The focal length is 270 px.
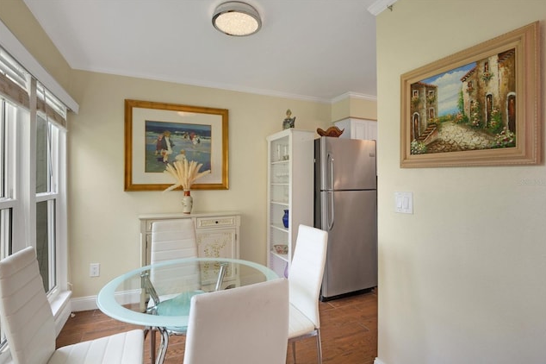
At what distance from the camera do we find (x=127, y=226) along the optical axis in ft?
9.52

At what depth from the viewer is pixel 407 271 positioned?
5.38 feet

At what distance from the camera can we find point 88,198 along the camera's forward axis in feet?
9.09

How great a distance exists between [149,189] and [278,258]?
173 cm

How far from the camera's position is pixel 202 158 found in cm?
322

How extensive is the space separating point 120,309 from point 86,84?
95.6 inches

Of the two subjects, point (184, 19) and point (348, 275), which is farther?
point (348, 275)

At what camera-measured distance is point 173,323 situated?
1200 millimetres

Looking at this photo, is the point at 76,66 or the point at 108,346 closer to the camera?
the point at 108,346

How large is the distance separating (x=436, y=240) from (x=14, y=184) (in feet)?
8.60

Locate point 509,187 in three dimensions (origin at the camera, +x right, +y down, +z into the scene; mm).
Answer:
(1027, 24, 1187)

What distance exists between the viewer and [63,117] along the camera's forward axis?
2.48m

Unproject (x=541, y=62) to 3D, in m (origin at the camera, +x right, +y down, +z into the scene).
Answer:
(1.07, -0.47, 1.09)

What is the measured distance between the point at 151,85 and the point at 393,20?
246cm

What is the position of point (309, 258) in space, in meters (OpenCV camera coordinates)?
(0.24, 0.50, 1.79)

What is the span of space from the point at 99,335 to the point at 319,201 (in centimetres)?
240

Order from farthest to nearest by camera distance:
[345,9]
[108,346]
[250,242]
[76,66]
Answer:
[250,242] > [76,66] > [345,9] > [108,346]

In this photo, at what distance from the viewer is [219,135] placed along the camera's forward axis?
3305mm

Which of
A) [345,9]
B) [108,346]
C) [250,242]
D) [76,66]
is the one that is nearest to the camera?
[108,346]

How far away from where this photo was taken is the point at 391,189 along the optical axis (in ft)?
5.78

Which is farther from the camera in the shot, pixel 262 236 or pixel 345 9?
pixel 262 236

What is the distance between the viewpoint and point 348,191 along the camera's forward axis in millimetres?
3070

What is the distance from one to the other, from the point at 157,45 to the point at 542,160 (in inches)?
104
